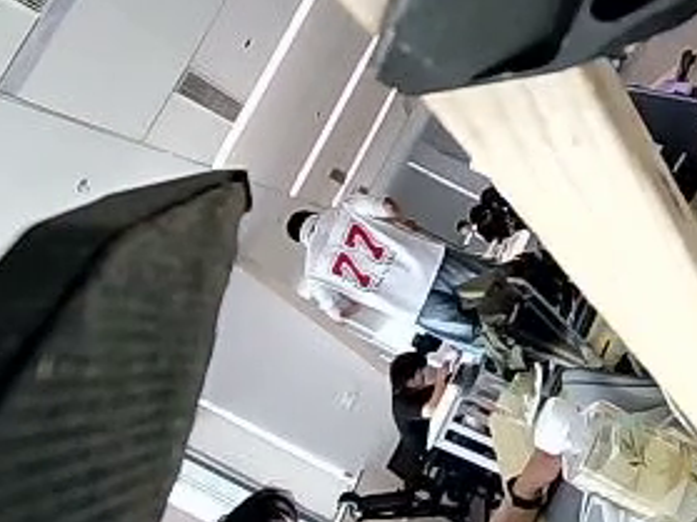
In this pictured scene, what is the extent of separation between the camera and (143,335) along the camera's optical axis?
7.7 cm

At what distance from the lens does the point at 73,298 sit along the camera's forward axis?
0.07 m

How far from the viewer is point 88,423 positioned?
7.0 cm

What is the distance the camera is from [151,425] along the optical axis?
79mm

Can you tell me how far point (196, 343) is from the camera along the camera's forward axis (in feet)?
0.29

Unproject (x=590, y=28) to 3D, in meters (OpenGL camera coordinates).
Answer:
(0.023, 0.022, -0.067)

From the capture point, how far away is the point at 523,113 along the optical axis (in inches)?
3.75

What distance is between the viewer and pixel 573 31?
2.67 inches

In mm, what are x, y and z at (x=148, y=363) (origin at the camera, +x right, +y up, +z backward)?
(-19, -9, -79)

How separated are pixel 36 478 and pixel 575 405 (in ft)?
1.98

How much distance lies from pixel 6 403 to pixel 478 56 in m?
0.05

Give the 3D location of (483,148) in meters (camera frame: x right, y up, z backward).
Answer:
(0.019, 0.016, -0.105)

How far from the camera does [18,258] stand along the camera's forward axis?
0.07 metres

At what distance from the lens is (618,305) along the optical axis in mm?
130
